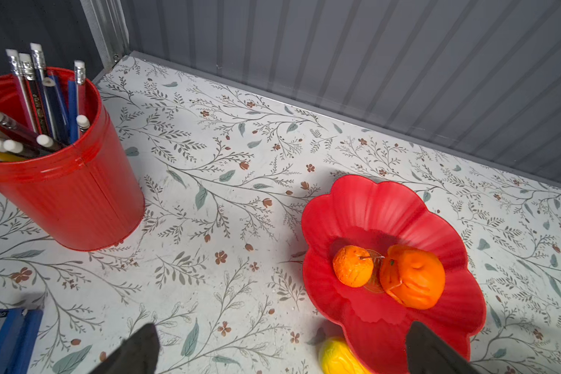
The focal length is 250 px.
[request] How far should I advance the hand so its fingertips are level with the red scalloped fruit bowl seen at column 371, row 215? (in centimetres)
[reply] 28.1 centimetres
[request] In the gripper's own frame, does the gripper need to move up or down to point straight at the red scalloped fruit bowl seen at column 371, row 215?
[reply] Down
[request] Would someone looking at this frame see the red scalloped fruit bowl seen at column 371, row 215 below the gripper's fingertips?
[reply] No
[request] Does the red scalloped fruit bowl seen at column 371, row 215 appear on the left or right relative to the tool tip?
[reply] Right
